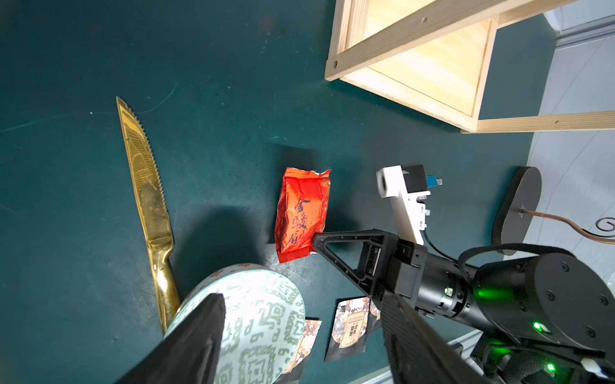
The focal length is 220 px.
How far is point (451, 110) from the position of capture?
0.32m

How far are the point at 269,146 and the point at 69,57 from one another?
0.497 feet

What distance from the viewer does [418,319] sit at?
7.5cm

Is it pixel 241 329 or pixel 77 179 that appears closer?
pixel 77 179

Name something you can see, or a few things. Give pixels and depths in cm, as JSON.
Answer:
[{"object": "gold knife", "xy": [147, 186], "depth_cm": 17.6}]

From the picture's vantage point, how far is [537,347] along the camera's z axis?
0.16 m

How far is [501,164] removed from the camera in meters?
0.49

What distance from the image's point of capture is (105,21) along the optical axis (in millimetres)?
151

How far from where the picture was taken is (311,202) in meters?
0.22

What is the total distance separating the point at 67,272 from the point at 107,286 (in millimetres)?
27

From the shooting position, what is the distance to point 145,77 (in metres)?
0.17

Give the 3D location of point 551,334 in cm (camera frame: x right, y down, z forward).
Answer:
(17.6, 10.0, 15.3)

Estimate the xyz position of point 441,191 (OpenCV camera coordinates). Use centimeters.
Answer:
(24.7, 1.1, 38.7)

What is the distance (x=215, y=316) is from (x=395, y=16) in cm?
31.6

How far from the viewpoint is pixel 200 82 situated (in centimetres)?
18.4

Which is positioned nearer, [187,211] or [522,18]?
[187,211]

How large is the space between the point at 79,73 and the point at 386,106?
0.30 metres

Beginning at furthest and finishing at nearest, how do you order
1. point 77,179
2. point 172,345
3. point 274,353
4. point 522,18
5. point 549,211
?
point 549,211 > point 522,18 > point 274,353 > point 77,179 > point 172,345
